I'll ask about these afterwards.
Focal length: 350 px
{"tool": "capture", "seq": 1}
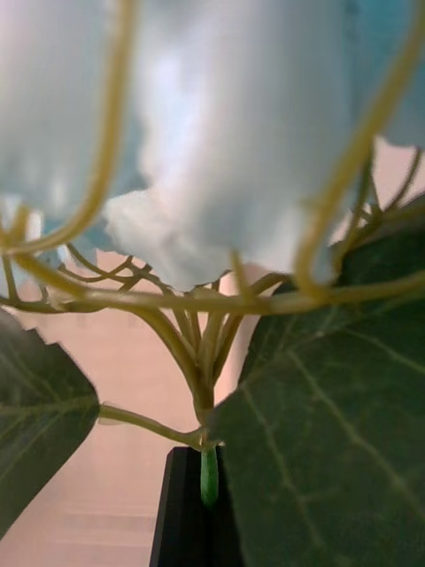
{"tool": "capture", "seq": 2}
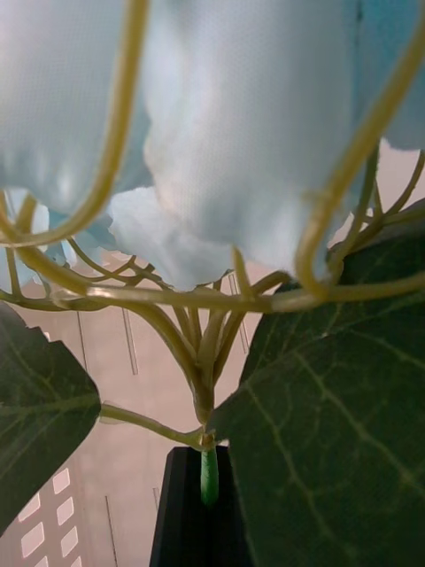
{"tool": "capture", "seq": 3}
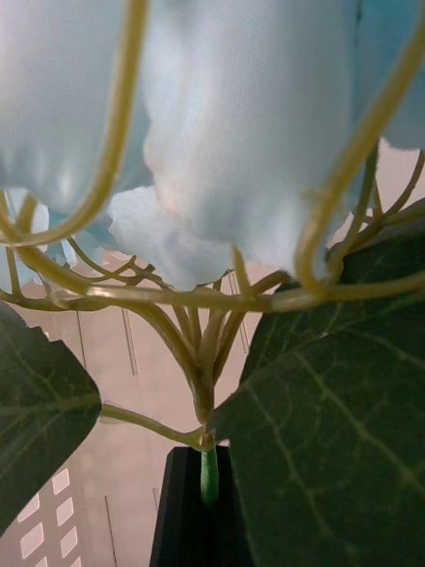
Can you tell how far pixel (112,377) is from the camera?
33.7 cm
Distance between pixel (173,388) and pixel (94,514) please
14.2 cm
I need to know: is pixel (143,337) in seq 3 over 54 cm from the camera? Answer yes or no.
no
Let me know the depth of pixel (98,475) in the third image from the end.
40.7 cm
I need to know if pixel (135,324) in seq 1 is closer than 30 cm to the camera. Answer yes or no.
no
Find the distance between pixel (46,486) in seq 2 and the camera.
29.4 cm
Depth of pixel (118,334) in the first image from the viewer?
40.0 cm
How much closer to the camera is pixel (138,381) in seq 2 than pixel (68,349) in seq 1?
7.6 cm
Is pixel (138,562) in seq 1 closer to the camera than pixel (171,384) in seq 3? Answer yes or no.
no
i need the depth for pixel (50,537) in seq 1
40.7 cm
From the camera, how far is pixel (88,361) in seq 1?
40.4 cm
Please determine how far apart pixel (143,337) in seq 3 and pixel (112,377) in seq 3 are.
5.0 cm
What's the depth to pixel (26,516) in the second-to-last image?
26.8 cm
